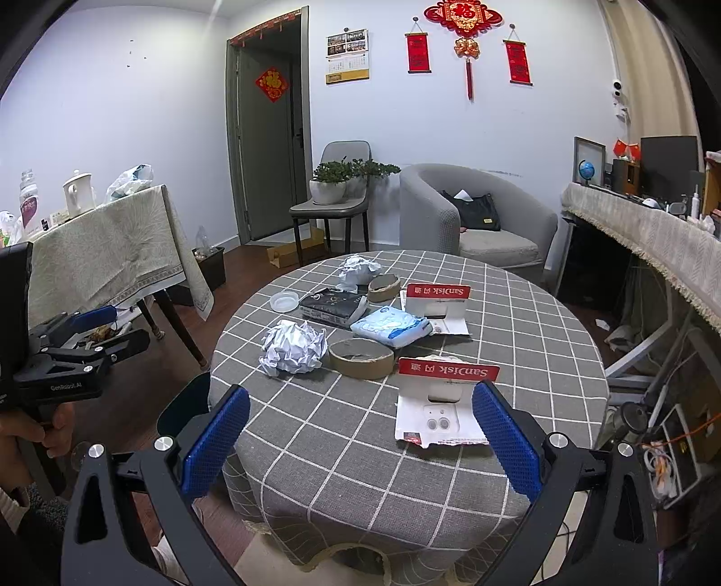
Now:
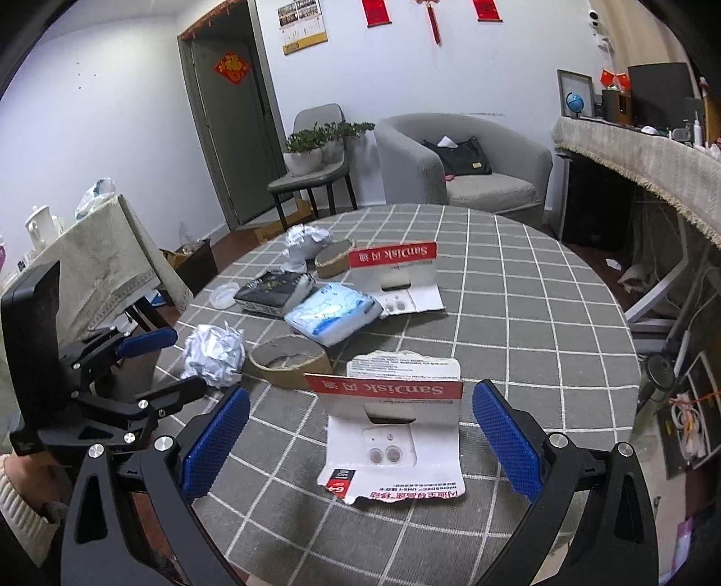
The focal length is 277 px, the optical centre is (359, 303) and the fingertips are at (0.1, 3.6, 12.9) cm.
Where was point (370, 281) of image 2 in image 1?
[418, 308]
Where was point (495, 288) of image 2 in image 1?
[505, 326]
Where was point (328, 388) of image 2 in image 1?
[413, 370]
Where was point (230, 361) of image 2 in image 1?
[317, 350]
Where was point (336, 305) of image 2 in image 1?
[397, 321]
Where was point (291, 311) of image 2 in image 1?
[356, 322]
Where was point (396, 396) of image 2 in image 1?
[457, 377]
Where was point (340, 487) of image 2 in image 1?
[415, 439]
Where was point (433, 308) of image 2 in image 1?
[463, 333]
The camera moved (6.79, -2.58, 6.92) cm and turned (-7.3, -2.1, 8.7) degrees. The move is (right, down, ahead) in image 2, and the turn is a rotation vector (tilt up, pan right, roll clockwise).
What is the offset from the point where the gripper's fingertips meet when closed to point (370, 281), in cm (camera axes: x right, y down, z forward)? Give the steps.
Same point in image 1: (418, 308)
Lens distortion: small
Corrected for the turn = (418, 308) rotated by (7.3, 2.1, -8.7) degrees = (427, 263)
Parallax in x = 427 − 370 = 57 px
Pixels from centre = 427 − 359 = 68 px
Depth = (focal length × move right − pixels from centre × move ahead) / parallax = (277 × 6.79 − 68 × 6.92) / 57 = (1880.83 − 470.56) / 57 = 1410.27 / 57 = 24.7 cm
Right of the camera = (x − centre x) × depth / focal length = (370 − 359) × 24.7 / 277 = 1.0 cm
Down from the camera = (y − centre y) × depth / focal length = (281 − 303) × 24.7 / 277 = -2.0 cm
From the fingertips = (right, down, depth) − fingertips = (1.0, -2.0, 24.7) − (0.1, 3.6, 12.9) = (0.9, -5.6, 11.8) cm
Between the fingers? no
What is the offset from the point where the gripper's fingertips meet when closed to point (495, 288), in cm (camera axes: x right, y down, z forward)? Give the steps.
Same point in image 1: (505, 326)
Lens distortion: too large to triangulate
Depth by eye ≈ 23.6 cm
Right of the camera ≈ 12.6 cm
Down from the camera ≈ -1.4 cm
From the fingertips = (right, down, depth) − fingertips = (12.6, -1.4, 23.6) − (0.1, 3.6, 12.9) = (12.5, -5.0, 10.7) cm
Between the fingers? no
